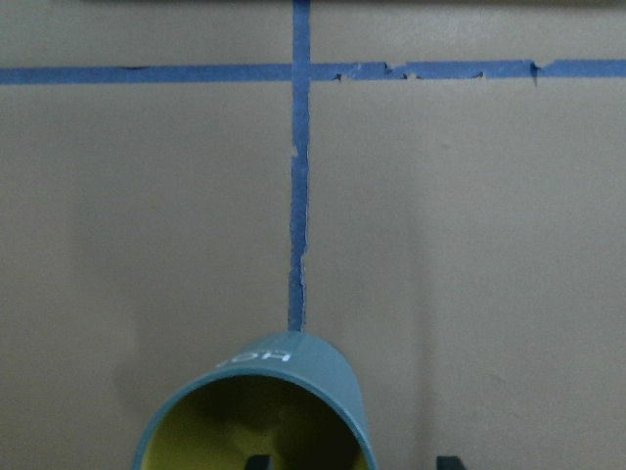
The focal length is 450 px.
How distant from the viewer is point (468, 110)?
27.2cm

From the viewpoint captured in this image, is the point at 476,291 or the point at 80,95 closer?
the point at 476,291

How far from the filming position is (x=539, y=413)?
0.265 meters

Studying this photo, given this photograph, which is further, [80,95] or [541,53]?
[80,95]

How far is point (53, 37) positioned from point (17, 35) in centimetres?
2.6

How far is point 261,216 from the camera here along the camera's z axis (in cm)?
28.2

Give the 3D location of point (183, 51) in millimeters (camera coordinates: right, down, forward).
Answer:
(-81, -113, 282)

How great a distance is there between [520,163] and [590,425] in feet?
0.519

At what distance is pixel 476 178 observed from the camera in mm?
272

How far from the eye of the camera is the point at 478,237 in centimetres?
27.1

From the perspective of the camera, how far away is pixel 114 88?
0.947ft

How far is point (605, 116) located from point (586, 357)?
14.3 centimetres

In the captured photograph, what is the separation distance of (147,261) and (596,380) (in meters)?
0.280

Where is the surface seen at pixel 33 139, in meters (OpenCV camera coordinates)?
(-0.183, -0.061, 0.294)

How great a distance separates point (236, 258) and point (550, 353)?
0.643ft

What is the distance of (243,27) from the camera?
278mm

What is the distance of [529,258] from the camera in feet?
0.880

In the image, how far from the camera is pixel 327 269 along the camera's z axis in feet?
0.911

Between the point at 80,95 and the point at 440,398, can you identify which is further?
the point at 80,95

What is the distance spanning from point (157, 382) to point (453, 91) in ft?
0.839

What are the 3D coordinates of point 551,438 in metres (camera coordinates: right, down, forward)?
(0.139, 0.120, 0.264)
